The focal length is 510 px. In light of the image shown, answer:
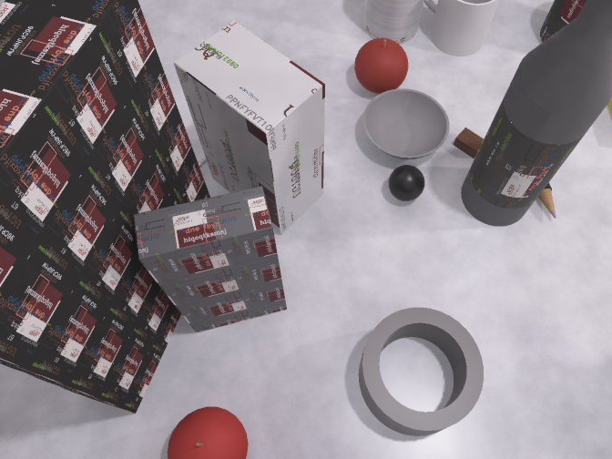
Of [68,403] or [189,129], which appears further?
[189,129]

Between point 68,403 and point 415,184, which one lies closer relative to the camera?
point 68,403

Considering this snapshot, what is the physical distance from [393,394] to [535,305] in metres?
0.17

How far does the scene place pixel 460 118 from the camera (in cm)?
61.6

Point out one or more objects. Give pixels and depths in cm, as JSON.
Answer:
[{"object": "box", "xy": [214, 258], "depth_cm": 37.1}, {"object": "ball", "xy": [406, 183], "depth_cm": 53.3}, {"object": "bowl", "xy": [405, 124], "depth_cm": 60.9}]

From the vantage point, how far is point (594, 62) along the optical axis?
355 millimetres

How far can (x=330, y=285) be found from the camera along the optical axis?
52.3cm

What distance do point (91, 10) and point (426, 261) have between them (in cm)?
38.0

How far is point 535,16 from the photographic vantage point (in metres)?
0.69

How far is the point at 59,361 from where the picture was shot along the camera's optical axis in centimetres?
32.9

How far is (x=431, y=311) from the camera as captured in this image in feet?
1.50

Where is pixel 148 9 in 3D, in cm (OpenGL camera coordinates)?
(-21.2, 29.8, -70.8)

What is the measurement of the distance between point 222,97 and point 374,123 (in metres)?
0.24

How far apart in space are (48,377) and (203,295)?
0.13 m

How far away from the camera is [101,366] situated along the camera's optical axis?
384 millimetres

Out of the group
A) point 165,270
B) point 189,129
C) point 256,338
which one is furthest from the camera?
point 189,129

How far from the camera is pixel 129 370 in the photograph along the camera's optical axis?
1.419 feet

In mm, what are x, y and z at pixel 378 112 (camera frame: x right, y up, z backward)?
(87, 139, -604)
